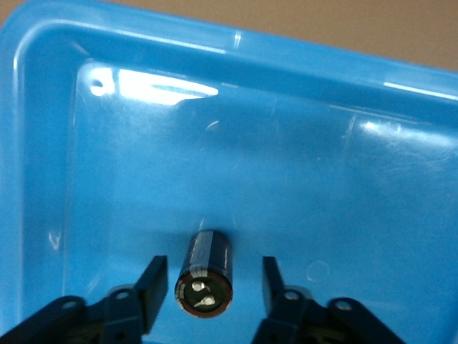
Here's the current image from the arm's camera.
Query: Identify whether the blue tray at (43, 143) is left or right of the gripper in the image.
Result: left
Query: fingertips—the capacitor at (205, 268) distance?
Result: approx. 3.0 cm
